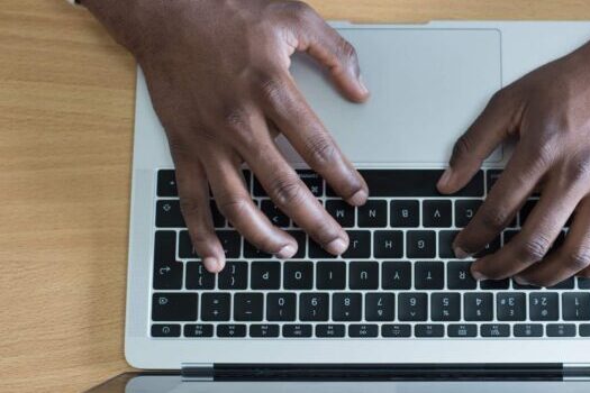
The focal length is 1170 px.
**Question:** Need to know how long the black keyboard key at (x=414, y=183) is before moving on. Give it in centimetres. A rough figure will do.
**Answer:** 9 cm.

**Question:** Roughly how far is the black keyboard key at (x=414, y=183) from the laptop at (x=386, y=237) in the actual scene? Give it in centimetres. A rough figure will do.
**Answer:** 4 cm.

